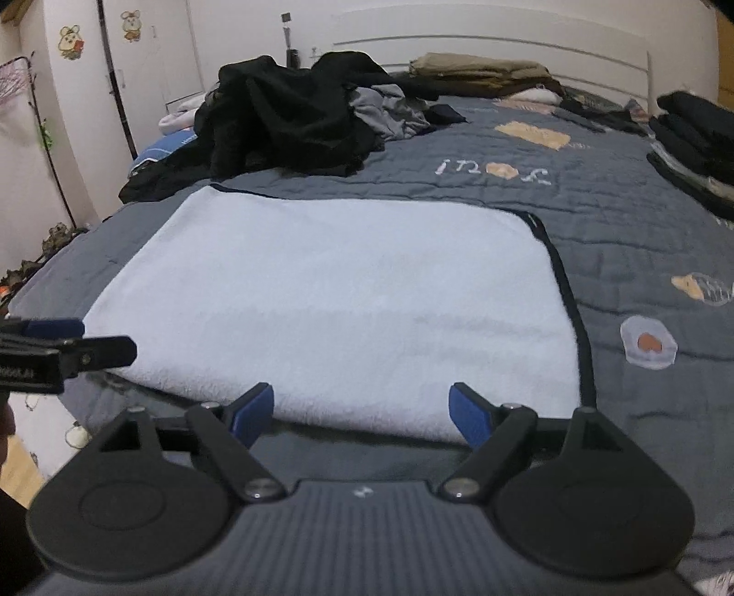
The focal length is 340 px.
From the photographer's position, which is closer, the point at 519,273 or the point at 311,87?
the point at 519,273

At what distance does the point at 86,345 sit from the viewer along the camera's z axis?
5.42 inches

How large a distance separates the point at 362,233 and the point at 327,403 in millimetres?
182

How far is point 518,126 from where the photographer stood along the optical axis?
0.794m

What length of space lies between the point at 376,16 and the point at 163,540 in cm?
203.9

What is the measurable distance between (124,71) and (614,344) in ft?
8.013

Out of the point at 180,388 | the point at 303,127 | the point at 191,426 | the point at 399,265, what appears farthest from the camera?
the point at 303,127

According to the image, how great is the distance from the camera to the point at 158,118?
66.91 inches

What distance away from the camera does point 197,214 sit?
0.409 metres

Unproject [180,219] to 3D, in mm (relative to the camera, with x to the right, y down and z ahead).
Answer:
(-241, -117, 397)

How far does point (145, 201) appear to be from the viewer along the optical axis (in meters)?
0.627

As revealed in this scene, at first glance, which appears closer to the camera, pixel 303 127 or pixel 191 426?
pixel 191 426

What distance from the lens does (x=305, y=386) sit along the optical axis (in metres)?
0.200

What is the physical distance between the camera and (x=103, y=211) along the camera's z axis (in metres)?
1.549

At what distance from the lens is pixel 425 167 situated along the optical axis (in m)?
0.541

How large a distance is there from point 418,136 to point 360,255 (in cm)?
58.0

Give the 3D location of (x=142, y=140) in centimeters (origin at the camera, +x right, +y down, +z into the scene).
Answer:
(-138.7, -105.4, 163.9)

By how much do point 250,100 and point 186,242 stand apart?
0.353 meters

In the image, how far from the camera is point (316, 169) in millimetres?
544

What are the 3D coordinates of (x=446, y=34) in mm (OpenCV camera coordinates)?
(425, -1377, 1270)

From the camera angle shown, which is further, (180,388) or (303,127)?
(303,127)

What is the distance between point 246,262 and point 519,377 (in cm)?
25.3

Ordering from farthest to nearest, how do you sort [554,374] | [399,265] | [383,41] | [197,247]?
[383,41], [197,247], [399,265], [554,374]
